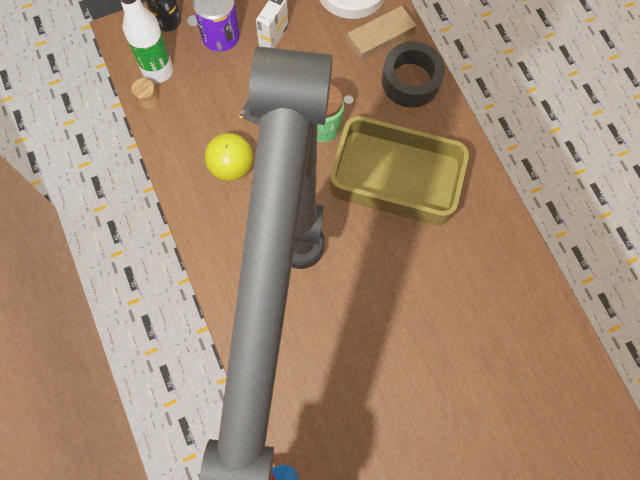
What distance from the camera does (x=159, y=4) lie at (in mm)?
1216

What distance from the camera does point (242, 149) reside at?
1148 millimetres

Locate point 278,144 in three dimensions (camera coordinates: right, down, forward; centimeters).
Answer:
(-3.7, -8.4, 59.0)

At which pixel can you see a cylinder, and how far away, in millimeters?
[145, 93], 1208 millimeters

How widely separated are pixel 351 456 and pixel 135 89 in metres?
0.744

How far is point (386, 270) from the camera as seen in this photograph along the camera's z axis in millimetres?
1161

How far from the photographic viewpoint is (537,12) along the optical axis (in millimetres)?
2183

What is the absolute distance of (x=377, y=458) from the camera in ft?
3.503

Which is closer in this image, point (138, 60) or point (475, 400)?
point (475, 400)

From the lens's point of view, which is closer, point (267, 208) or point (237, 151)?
point (267, 208)

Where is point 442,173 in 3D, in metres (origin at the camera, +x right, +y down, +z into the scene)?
(0.223, -0.121, 1.214)

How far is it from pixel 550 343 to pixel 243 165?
0.605 meters

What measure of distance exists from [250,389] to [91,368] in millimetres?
1115

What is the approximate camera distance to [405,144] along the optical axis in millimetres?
1228

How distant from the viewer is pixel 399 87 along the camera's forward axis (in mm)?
1214

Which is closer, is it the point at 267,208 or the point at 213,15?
the point at 267,208

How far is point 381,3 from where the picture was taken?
1.309 meters

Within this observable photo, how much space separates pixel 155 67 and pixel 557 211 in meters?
1.282
